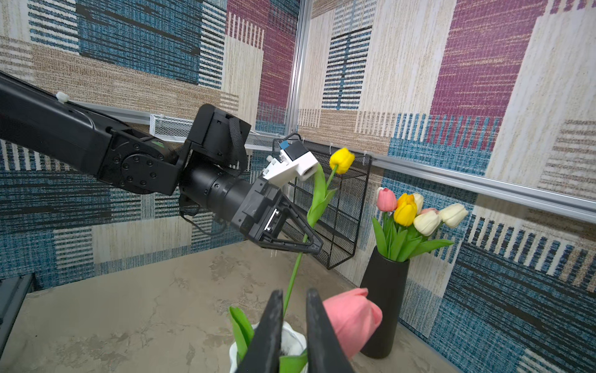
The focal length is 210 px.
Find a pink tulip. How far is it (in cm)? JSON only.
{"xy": [386, 197], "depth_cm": 41.3}
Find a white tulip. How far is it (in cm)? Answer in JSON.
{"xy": [454, 213], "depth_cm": 36.1}
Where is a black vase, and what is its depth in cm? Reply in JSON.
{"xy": [386, 275], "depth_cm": 41.6}
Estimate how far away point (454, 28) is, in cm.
45.2
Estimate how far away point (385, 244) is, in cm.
42.6
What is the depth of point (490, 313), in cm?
44.3
